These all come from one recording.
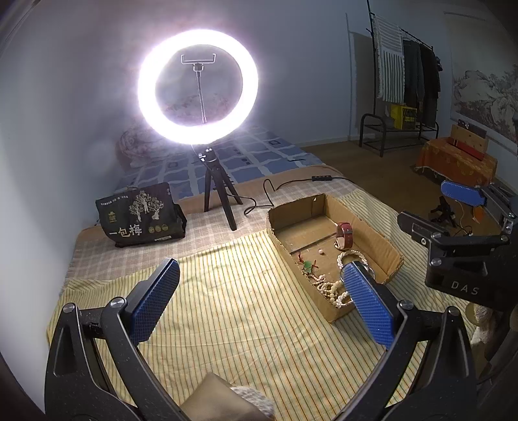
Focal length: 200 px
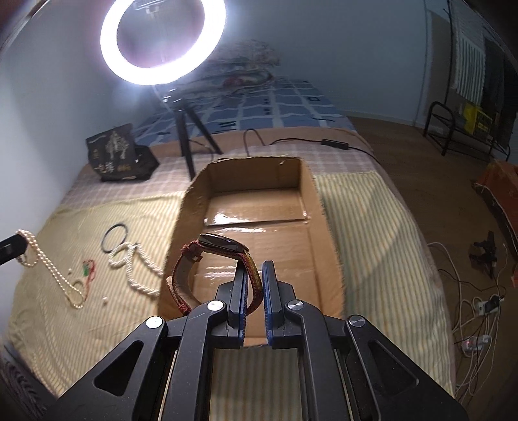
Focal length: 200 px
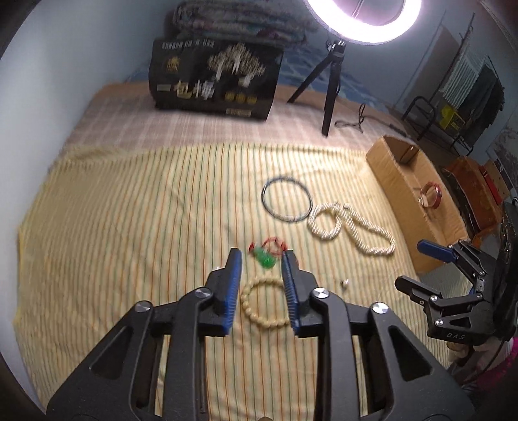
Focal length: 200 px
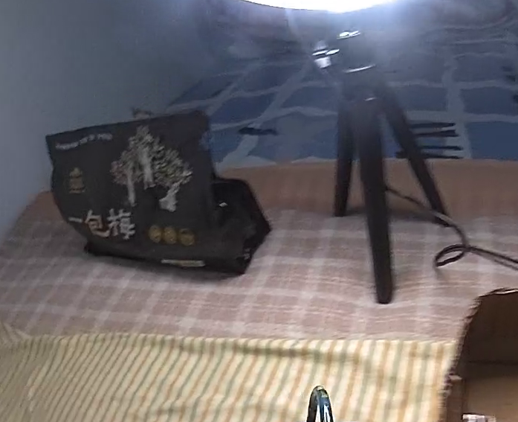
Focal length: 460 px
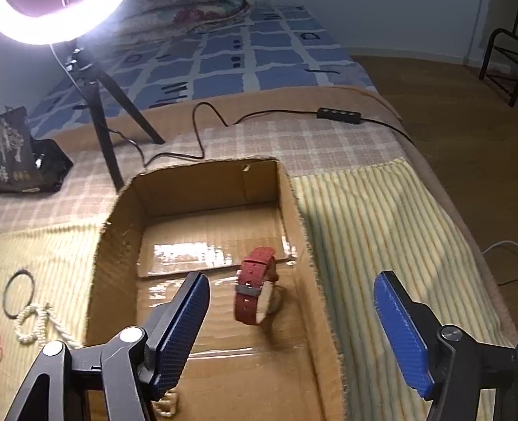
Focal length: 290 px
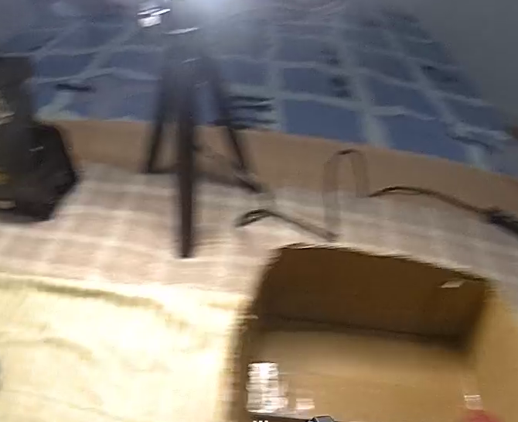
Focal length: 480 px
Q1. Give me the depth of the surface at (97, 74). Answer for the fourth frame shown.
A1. 31.7 inches

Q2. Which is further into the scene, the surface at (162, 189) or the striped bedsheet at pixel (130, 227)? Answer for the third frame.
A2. The surface at (162, 189)

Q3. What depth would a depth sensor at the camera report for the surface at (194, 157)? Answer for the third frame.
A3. 10.8 inches

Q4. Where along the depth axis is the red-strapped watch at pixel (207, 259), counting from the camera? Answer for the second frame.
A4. 10.4 inches

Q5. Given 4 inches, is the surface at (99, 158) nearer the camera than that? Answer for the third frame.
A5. No

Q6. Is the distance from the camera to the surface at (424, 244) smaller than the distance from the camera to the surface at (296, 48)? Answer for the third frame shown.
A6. Yes

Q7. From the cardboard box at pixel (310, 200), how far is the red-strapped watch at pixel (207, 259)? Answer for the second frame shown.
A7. 6.4 inches

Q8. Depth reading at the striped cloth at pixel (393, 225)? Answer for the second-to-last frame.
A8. 11.2 inches

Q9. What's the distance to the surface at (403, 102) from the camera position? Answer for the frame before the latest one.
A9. 43.4 inches

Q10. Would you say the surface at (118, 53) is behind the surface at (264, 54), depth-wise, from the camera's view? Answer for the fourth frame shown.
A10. No

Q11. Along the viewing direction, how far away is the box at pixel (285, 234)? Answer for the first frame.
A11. 17.6 inches

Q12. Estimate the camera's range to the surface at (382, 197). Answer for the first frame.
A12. 44.5 inches

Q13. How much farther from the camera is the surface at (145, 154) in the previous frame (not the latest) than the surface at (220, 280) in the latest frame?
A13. 2.8 inches

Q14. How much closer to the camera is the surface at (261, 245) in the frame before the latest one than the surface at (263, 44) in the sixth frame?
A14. 24.2 inches

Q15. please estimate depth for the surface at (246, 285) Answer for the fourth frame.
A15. 15.6 inches

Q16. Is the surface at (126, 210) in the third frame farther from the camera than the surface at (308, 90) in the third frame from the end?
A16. No

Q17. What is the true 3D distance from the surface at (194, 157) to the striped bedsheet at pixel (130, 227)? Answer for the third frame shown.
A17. 5.3 inches

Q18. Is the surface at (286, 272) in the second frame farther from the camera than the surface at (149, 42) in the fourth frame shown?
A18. No

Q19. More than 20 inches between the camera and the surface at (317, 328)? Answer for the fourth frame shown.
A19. No

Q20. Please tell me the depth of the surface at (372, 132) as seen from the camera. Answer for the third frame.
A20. 17.6 inches

